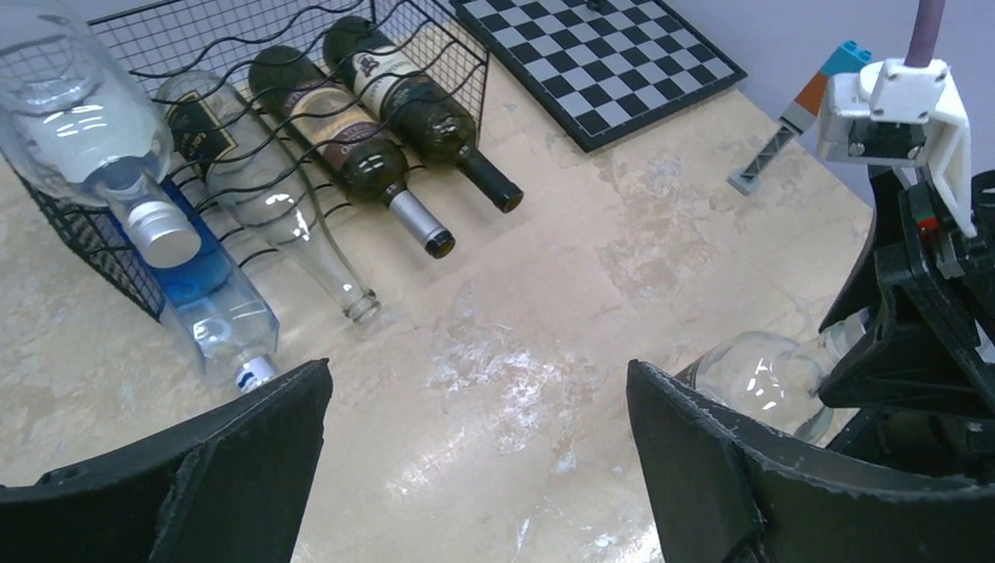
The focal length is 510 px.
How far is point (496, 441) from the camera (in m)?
0.448
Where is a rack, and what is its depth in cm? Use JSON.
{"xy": [167, 38], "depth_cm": 53.6}
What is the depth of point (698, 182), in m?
0.641
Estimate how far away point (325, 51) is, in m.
0.569
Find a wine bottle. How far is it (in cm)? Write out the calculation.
Position in the image: (216, 135)
Edge pixels: (239, 223), (300, 172)
Apparent size = sqrt((300 - 239)^2 + (223 - 172)^2) = 80 px
Physical size: about 7.2 cm
Depth = focal length * physical size / apparent size = 510 * 7.2 / 80 = 45.9 cm
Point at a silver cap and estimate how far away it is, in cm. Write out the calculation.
Position in the image: (163, 235)
Edge pixels: (142, 204), (182, 263)
Apparent size = sqrt((182 - 142)^2 + (263 - 204)^2) = 71 px
Physical size: about 4.3 cm
Depth = focal length * physical size / apparent size = 510 * 4.3 / 71 = 30.9 cm
